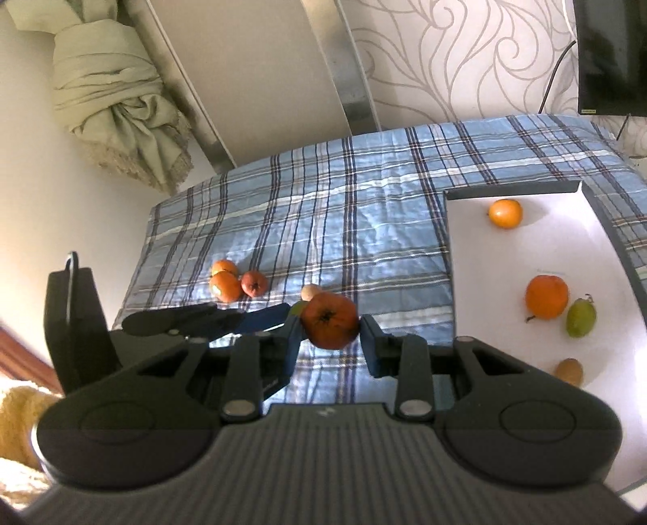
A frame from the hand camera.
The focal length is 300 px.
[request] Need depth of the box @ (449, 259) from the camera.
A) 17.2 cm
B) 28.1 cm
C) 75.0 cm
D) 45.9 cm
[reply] B)
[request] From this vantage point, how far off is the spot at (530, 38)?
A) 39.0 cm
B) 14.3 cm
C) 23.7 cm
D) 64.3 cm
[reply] A)
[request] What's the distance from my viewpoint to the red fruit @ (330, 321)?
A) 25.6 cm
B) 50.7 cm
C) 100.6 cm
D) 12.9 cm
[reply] D)
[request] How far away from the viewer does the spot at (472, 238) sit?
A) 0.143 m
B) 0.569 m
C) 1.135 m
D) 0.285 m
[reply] D)
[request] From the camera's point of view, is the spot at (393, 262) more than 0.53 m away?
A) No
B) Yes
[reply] A)
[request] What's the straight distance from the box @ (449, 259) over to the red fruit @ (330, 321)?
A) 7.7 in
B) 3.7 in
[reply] A)
